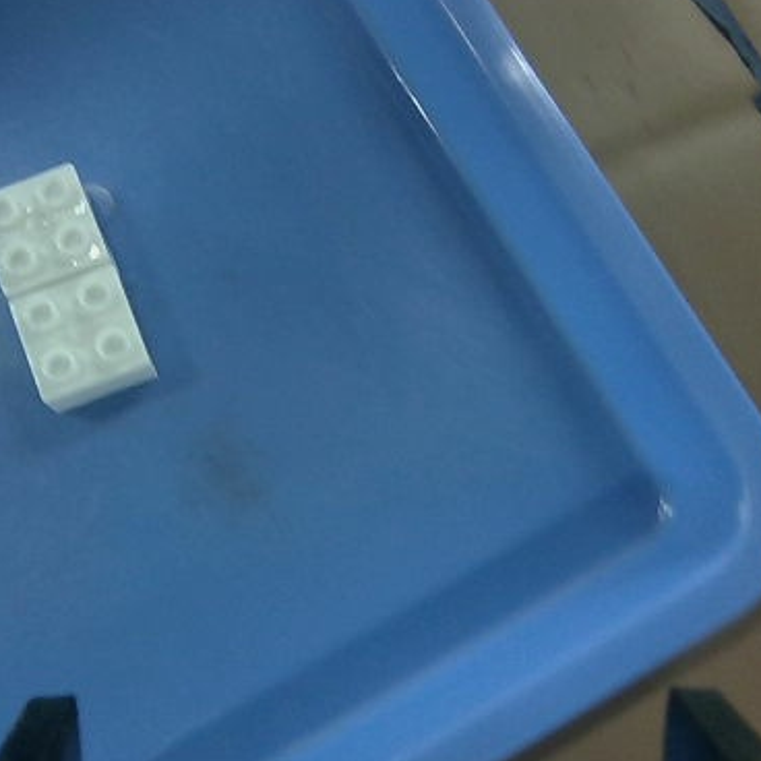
How far ahead, along the approach direction, is the blue tray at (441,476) from the gripper fingers?
13 centimeters
Can you see if the blue tray is left of the fingertips? Yes or no?
no
